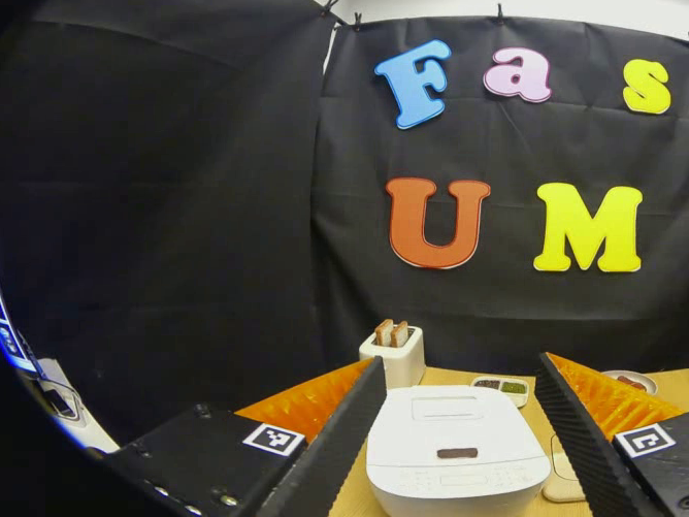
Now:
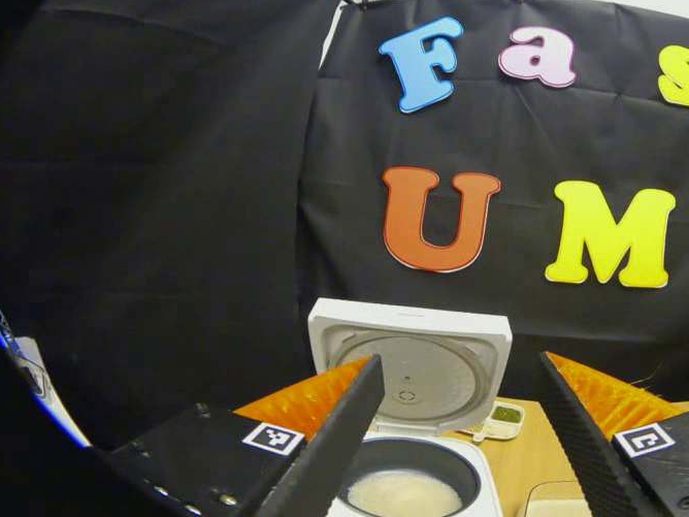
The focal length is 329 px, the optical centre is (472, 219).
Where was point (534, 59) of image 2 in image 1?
[515, 77]
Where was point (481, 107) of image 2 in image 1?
[469, 122]
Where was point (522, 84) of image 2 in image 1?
[504, 100]
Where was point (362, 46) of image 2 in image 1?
[358, 66]
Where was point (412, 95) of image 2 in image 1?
[407, 113]
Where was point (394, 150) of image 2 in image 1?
[394, 162]
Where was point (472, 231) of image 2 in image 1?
[468, 231]
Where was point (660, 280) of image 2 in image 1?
[634, 264]
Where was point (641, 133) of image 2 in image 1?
[609, 139]
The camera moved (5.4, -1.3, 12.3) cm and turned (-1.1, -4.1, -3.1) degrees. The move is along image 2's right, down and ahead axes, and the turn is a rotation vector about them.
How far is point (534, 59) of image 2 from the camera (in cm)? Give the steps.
Match in image 1: (515, 77)
Lens distortion: too large to triangulate
Depth ≈ 78.4 cm
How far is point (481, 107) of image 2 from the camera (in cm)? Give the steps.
Match in image 1: (469, 122)
Lens distortion: too large to triangulate
Depth ≈ 80.3 cm
